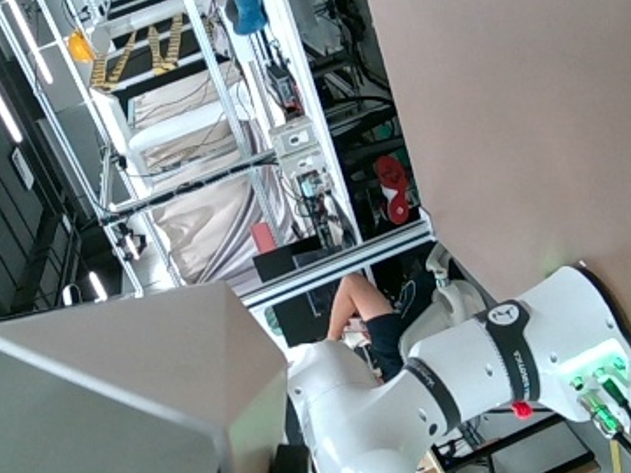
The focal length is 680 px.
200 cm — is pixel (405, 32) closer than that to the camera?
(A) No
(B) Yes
(B)
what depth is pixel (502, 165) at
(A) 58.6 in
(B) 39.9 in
(B)
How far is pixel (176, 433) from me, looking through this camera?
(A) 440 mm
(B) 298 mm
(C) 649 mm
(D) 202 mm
(D)
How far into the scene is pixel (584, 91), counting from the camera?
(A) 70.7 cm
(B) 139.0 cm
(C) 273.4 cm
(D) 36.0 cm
(A)
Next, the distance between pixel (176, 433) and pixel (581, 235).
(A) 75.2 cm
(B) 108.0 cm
(A)
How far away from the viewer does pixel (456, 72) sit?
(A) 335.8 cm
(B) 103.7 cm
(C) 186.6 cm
(B)
